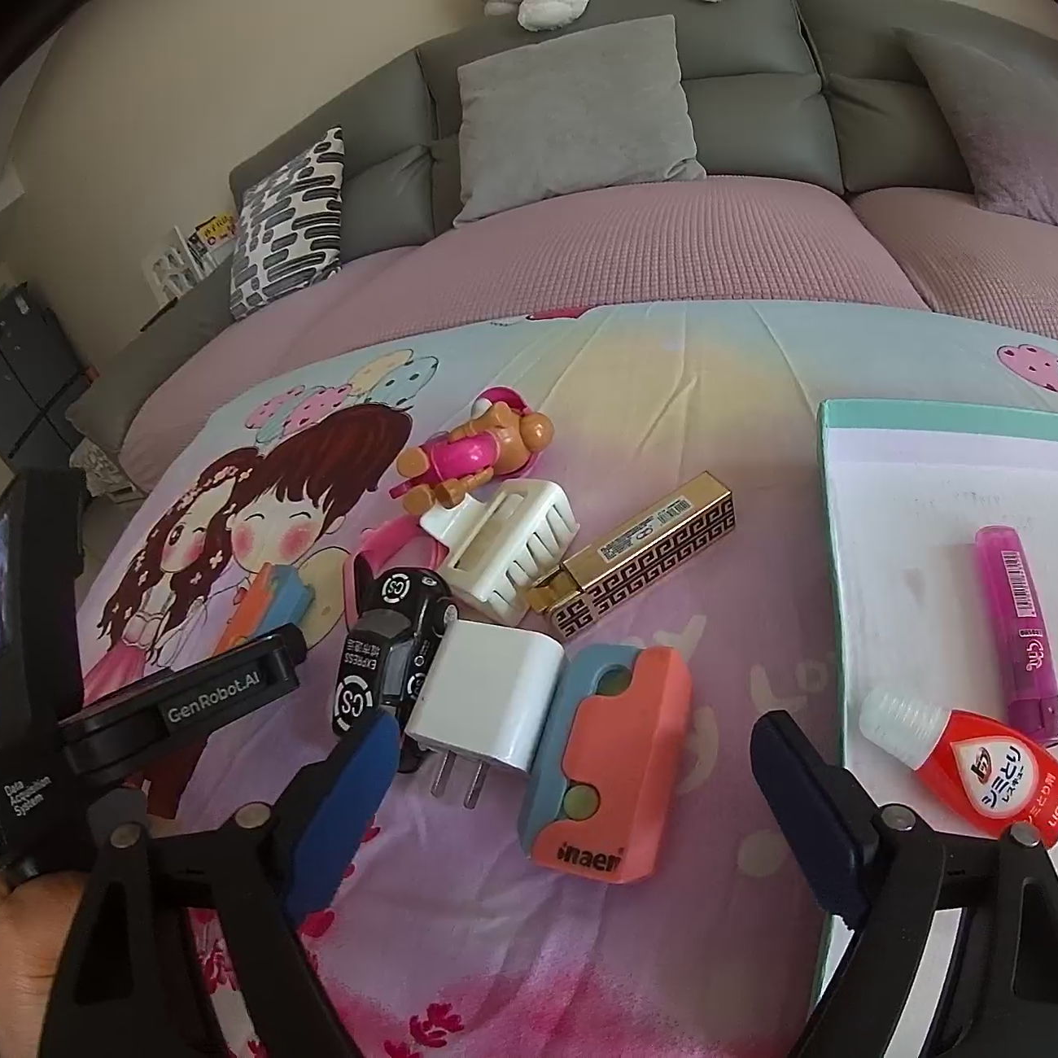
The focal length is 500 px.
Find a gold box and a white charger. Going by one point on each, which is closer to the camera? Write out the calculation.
Gold box: at (644, 554), depth ≈ 17.1 cm
White charger: at (489, 701), depth ≈ 14.6 cm
Depths: 14.6 < 17.1
Closer: white charger
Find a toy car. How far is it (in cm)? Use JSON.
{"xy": [391, 652], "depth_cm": 15.5}
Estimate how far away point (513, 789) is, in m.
0.150
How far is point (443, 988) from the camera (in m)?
0.112
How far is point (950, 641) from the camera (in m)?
0.128
